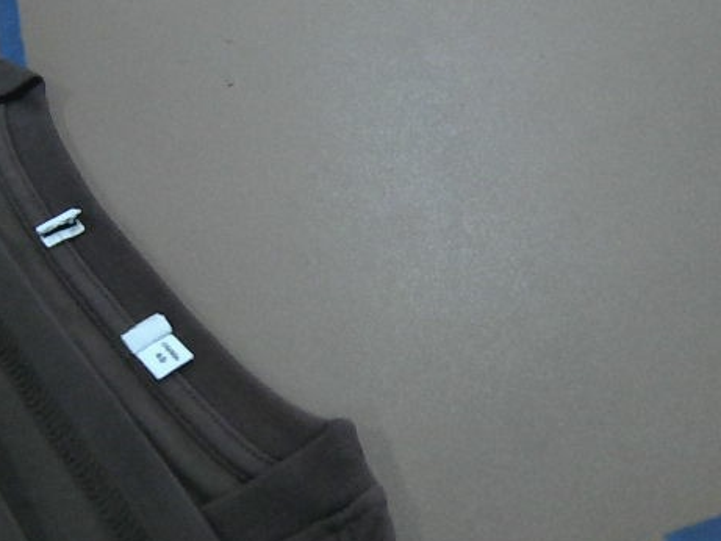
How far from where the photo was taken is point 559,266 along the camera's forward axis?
0.216 m

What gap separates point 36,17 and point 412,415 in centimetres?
21.3

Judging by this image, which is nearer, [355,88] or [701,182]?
[701,182]

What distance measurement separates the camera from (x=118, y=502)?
0.184 m

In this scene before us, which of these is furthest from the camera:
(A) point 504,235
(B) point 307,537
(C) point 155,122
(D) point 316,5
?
(D) point 316,5

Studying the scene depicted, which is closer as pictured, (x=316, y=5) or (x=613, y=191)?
(x=613, y=191)

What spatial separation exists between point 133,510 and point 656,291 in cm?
15.6

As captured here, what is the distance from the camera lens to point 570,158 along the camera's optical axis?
0.236 m

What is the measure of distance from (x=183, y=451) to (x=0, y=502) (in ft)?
0.165

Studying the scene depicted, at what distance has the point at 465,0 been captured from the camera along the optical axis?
0.273 m

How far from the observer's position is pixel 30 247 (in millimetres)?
225

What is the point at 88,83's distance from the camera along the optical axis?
0.261 m

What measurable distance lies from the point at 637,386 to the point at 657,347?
0.044 feet

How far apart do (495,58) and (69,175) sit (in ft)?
0.496

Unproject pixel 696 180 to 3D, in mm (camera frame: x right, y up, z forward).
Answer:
(103, 28, 230)

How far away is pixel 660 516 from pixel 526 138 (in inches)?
4.79

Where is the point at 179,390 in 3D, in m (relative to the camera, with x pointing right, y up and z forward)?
(-0.051, -0.034, 0.200)

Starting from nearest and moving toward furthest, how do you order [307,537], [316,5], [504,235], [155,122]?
[307,537], [504,235], [155,122], [316,5]

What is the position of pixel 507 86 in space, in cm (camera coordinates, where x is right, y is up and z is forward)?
(5.0, 6.2, 25.2)

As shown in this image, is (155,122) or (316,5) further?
(316,5)

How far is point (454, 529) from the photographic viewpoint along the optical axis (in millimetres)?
180

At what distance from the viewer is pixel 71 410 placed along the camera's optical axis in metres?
0.197

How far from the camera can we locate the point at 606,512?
181 mm
